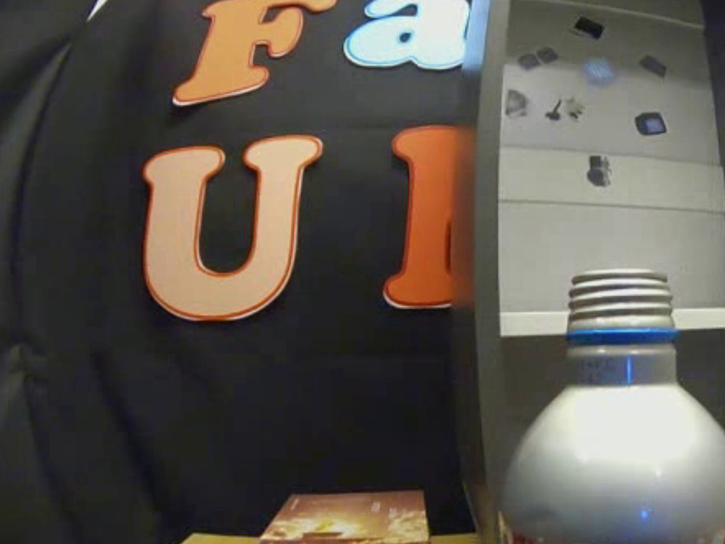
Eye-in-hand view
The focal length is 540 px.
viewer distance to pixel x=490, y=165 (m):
0.31
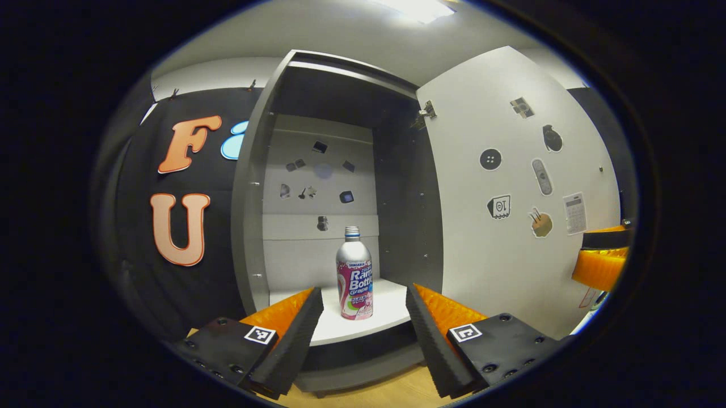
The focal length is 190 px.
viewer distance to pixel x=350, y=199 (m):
0.55
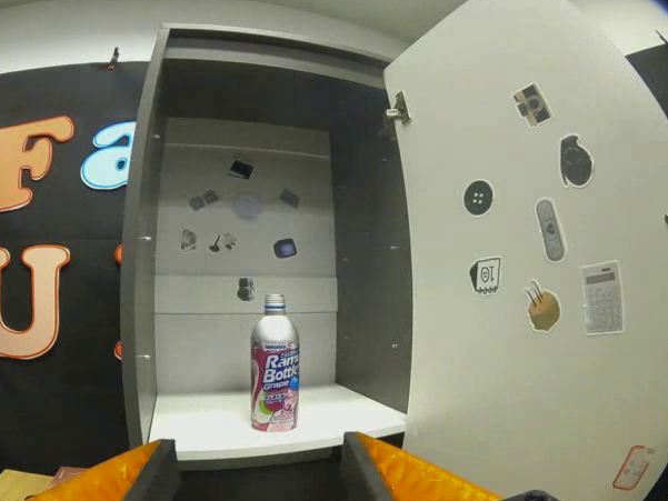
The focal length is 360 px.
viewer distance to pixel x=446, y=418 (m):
0.36
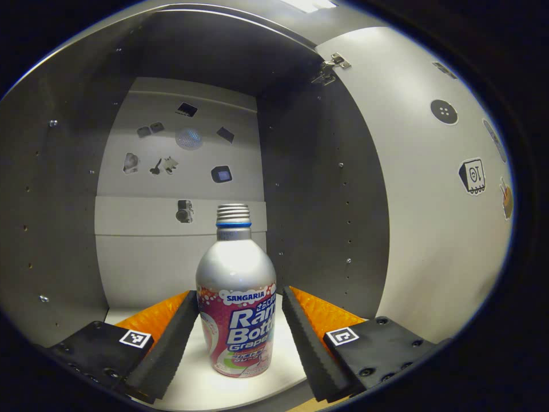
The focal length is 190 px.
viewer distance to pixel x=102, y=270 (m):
0.18
